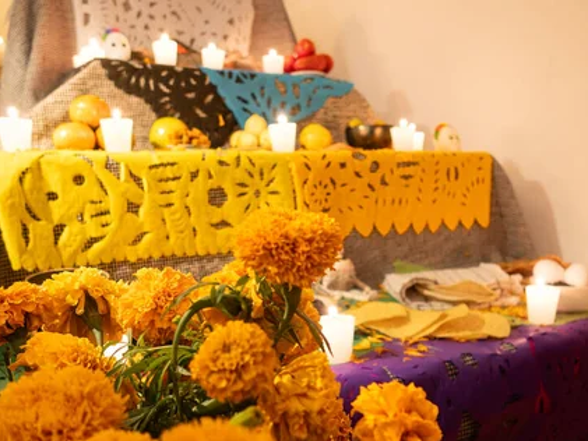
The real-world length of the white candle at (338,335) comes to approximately 6.3 centimeters.
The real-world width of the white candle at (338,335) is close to 3.4 centimeters.
